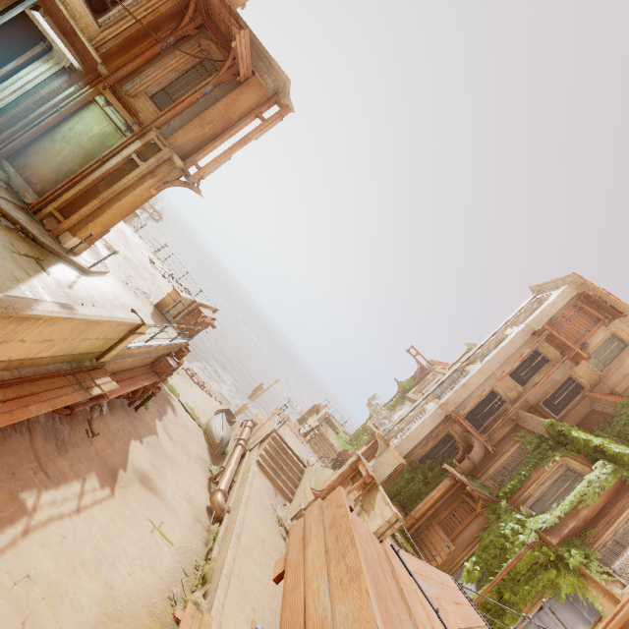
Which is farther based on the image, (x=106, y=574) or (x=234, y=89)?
(x=234, y=89)

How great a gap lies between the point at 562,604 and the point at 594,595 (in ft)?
3.59

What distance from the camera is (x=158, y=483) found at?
11.1m

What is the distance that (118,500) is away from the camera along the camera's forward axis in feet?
28.4

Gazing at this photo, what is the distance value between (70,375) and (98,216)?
557cm

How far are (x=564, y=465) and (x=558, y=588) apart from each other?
5219 mm

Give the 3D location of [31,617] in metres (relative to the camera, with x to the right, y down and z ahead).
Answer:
(-4.38, 4.70, 4.88)

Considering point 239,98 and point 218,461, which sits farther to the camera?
point 218,461

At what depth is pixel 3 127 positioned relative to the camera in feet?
30.0

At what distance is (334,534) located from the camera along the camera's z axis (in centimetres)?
219

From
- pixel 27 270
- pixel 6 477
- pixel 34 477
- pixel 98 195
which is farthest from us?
pixel 98 195

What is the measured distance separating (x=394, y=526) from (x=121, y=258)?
16.0 meters

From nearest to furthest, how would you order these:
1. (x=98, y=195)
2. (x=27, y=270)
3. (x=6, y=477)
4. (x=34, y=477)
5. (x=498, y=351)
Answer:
(x=6, y=477)
(x=34, y=477)
(x=27, y=270)
(x=98, y=195)
(x=498, y=351)

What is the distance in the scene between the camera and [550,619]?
10289 mm

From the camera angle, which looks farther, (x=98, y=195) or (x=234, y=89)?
(x=234, y=89)

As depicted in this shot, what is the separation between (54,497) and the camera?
6.69m

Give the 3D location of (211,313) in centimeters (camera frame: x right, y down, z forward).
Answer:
(-646, -9, 1980)

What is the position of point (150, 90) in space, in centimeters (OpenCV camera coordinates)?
(-557, -761, 1071)

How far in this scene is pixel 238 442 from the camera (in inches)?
743

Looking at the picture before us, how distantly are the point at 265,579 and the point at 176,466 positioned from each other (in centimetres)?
570

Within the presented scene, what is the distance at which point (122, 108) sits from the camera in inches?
384

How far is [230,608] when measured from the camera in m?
8.15

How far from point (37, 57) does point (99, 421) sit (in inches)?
434
